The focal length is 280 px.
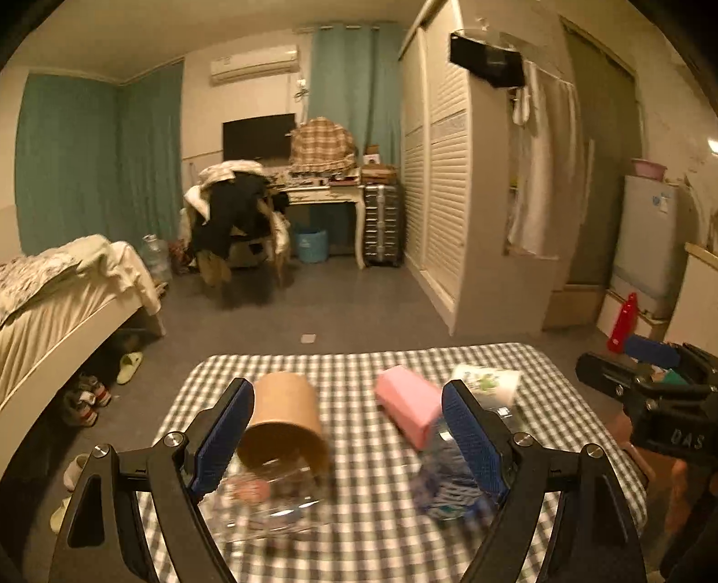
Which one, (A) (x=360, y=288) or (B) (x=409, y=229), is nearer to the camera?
(A) (x=360, y=288)

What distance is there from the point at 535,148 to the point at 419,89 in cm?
118.6

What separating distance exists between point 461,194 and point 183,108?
114.36 inches

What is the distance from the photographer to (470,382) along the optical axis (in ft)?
0.946

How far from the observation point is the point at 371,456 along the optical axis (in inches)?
9.97

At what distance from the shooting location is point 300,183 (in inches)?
86.59

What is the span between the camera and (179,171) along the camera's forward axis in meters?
2.377

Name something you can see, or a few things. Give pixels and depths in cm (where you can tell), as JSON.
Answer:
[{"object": "wardrobe", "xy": [454, 187], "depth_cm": 141.0}, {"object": "bed", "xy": [48, 305]}, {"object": "checked tablecloth", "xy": [372, 533], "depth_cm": 17.1}, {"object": "pink cup", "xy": [410, 412], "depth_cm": 25.3}, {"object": "desk", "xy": [330, 196], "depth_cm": 214.0}, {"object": "clear glass cup", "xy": [267, 502]}]

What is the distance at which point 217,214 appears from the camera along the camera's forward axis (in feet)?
4.468

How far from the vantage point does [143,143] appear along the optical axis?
2.184 m

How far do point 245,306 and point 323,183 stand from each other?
3.878 feet

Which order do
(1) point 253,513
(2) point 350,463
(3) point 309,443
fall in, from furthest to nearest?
(2) point 350,463 > (3) point 309,443 > (1) point 253,513

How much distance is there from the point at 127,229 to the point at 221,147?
1.618 metres

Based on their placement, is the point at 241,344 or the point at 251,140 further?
the point at 251,140

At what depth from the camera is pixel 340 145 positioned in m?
2.270

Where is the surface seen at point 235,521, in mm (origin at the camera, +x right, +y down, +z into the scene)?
(-87, 164, 135)

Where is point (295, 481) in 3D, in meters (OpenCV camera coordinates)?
(-0.044, 0.135, 0.163)

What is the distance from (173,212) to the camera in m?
2.547
